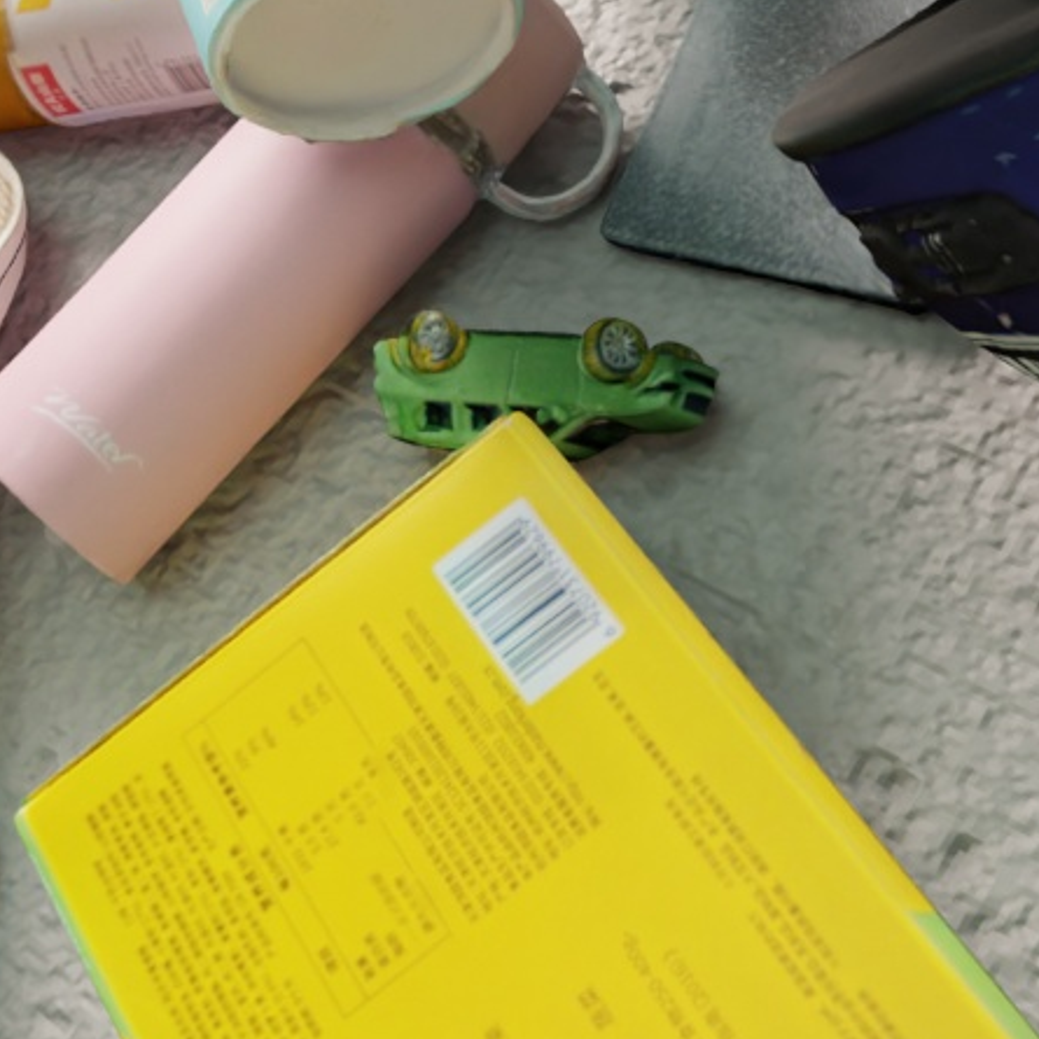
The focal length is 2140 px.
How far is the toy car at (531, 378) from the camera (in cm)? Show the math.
Opposite edges: (375, 380), (716, 395)
Real size ≈ 8.8 cm
Apparent size = √((716 − 375)² + (395 − 380)²) = 341 px
Distance = focal length × real size / apparent size = 2140 × 8.8 / 341 = 55.2 cm
